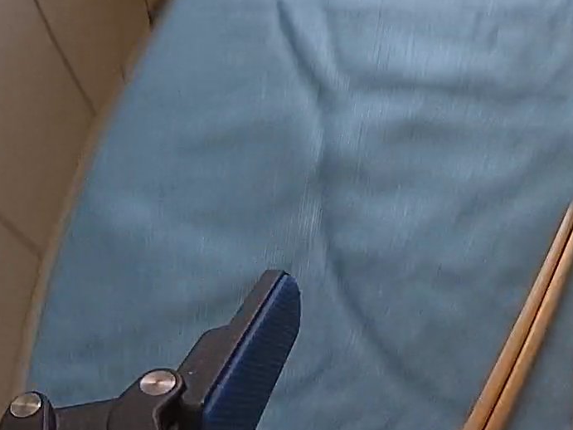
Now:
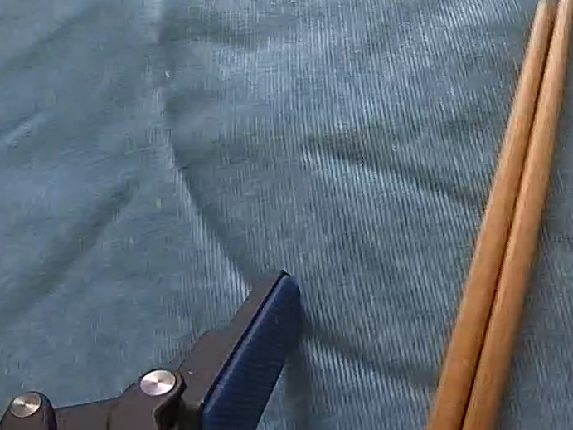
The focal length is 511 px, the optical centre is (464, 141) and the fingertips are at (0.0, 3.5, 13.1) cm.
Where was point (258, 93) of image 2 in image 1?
[387, 228]
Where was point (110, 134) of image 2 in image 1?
[274, 224]
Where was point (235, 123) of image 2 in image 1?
[371, 244]
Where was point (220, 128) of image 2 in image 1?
[361, 243]
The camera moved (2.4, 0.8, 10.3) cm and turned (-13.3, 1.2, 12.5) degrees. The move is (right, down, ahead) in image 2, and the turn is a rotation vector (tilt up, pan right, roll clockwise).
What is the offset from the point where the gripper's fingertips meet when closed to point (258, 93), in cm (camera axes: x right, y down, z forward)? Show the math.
Match in image 1: (387, 228)
Lens distortion: too large to triangulate
Depth by eye: about 14.7 cm
Right of the camera: about -6.3 cm
Down from the camera: about -1.5 cm
From the fingertips = (right, down, depth) - fingertips = (-6.3, -1.5, 14.7) - (0.0, 3.5, 13.1) = (-6.3, -5.0, 1.6) cm
If I closed now, would that point be between the fingertips? no
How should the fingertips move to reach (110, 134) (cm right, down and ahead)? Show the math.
Match in image 1: (274, 224)
Lens distortion: too large to triangulate
Depth by eye: about 13.9 cm
Right of the camera: about -11.7 cm
Down from the camera: about -0.2 cm
From the fingertips = (right, down, depth) - fingertips = (-11.7, -0.2, 13.9) - (0.0, 3.5, 13.1) = (-11.7, -3.7, 0.8) cm
If I closed now, would that point be between the fingertips? no
